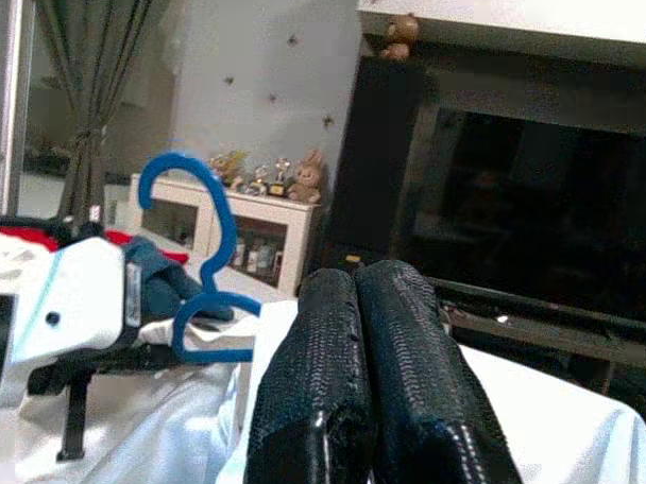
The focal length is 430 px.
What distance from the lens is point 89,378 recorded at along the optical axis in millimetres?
249

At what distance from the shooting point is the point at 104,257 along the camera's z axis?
185mm

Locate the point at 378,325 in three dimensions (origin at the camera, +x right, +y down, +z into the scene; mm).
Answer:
(9, 14, 72)

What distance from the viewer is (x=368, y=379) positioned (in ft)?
0.203

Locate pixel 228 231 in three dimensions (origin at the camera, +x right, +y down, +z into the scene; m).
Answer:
(-0.047, -0.005, 0.216)

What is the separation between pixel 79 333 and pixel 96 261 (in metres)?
0.031

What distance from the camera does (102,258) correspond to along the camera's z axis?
18.5 cm

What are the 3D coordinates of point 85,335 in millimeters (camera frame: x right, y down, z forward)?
(-94, 37, 170)

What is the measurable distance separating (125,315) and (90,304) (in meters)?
0.014

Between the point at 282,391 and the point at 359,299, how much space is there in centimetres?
3.1

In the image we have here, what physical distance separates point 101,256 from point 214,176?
6.5 cm

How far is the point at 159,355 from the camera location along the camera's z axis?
0.873 feet

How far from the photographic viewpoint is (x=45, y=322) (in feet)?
0.571

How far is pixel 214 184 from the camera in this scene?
0.705ft

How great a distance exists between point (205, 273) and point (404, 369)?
0.175 metres

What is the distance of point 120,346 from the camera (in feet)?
0.607

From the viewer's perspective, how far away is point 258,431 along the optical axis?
0.192 ft
